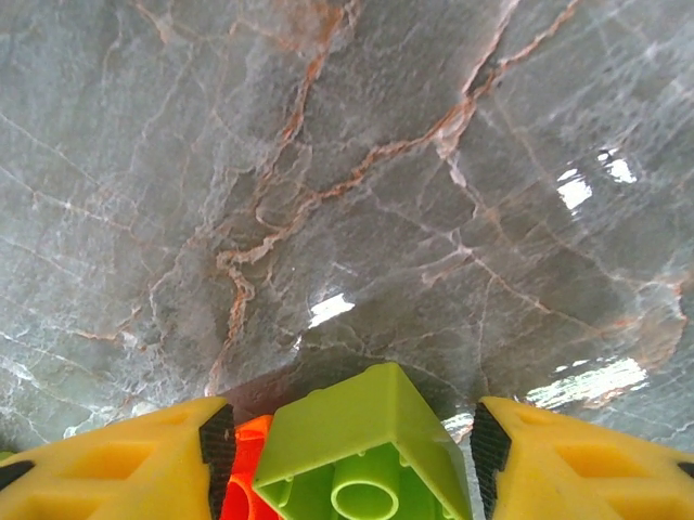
The spot at pixel [668, 124]: less than 100 millimeters from camera?
yes
How far apart, point to point, are the spot at pixel [419, 315] and the spot at pixel [627, 164] (mm)? Number only.
45
Depth estimate for the spot at pixel [419, 315], please. (in mm) Number only.
86
Could you estimate how far the spot at pixel [657, 374] is from the camera (mm)? Number only.
87
